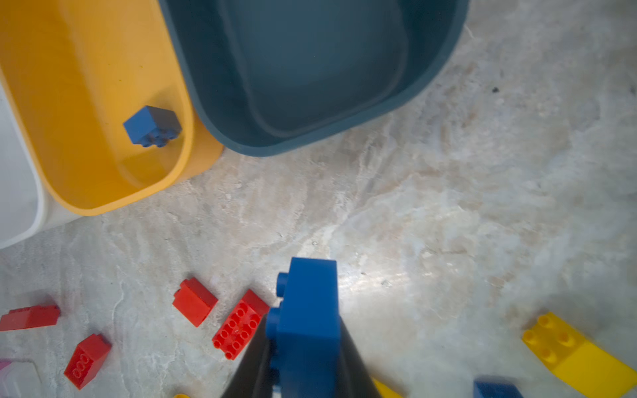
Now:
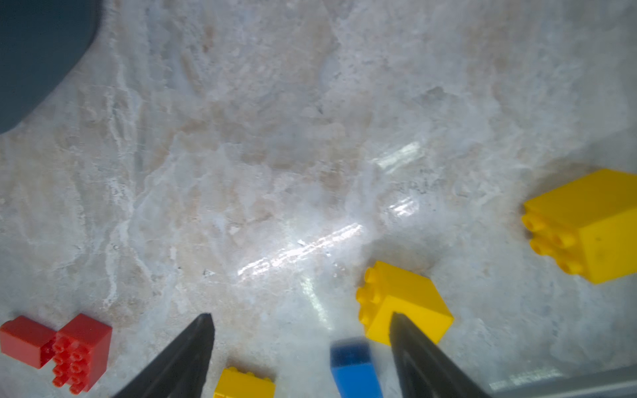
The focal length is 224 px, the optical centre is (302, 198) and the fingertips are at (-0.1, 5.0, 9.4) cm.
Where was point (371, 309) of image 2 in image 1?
[561, 350]
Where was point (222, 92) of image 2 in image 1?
[463, 155]
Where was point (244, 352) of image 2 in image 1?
[386, 363]
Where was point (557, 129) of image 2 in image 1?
out of view
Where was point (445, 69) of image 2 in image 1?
out of view
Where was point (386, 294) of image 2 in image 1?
[585, 340]
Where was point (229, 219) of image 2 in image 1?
[426, 245]
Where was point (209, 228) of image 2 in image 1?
[405, 247]
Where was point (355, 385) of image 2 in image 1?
out of view
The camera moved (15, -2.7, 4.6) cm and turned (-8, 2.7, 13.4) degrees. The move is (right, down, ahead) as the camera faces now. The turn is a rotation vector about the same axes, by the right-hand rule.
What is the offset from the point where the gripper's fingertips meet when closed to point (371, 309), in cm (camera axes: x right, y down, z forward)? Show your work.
In image 1: (561, 350)
Lens distortion: small
Without the rotation = (561, 350) rotated by (8, -2.7, -13.4) degrees = (545, 248)
Parallax in x = 545 - 371 = 174 px
Pixels from centre = 545 - 302 = 243 px
Depth = (focal length · move right - pixels from centre · move ahead) / parallax = (224 · 15 - 243 · 4.6) / 174 = (3360 - 1117.8) / 174 = 2242.2 / 174 = 12.9 cm
Right of the camera ≈ 4.0 cm
Down from the camera ≈ 6.0 cm
From the fingertips = (right, down, depth) - fingertips = (4.0, 6.0, 12.9) - (-0.1, 5.0, 9.4) = (4.1, 1.0, 3.5) cm
Between the fingers? no
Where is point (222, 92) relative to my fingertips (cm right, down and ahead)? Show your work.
In image 1: (463, 155)
Lens distortion: small
Without the rotation = (463, 155) rotated by (8, -2.7, -13.4) degrees = (437, 87)
Parallax in x = 437 - 222 = 215 px
Pixels from centre = 437 - 302 = 135 px
Depth = (focal length · move right - pixels from centre · move ahead) / parallax = (224 · 15 - 135 · 4.6) / 215 = (3360 - 621) / 215 = 2739 / 215 = 12.7 cm
Right of the camera ≈ -4.5 cm
Down from the camera ≈ -5.6 cm
From the fingertips = (right, down, depth) - fingertips = (-4.5, -5.6, 12.7) - (-0.1, 5.0, 9.4) = (-4.4, -10.6, 3.3) cm
Between the fingers? no
